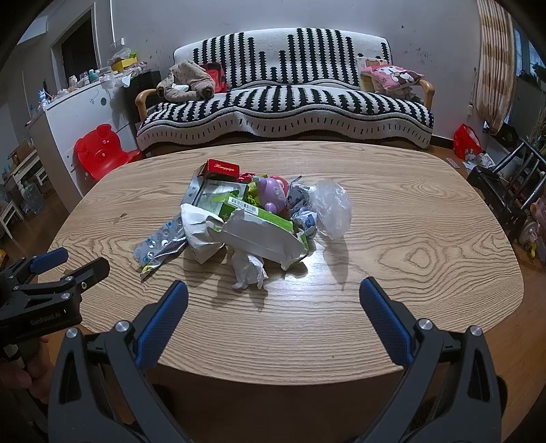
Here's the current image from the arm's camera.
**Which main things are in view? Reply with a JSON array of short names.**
["wooden table", "pile of packets and wrappers", "striped sofa", "red chair", "white cabinet", "patterned cushion", "curtain", "black and blue gripper parts"]

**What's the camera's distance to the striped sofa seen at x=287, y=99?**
about 85.9 cm

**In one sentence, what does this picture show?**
A pile of assorted packets, wrappers and bags sits on a wooden table in a room, with black and blue gripper parts in the foreground and seating along the far wall.

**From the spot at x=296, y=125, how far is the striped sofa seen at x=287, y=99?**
about 14.2 cm

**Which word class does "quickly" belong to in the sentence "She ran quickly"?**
It's an adverb.

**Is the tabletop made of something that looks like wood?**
Yes, the tabletop has a light wood-grain look.

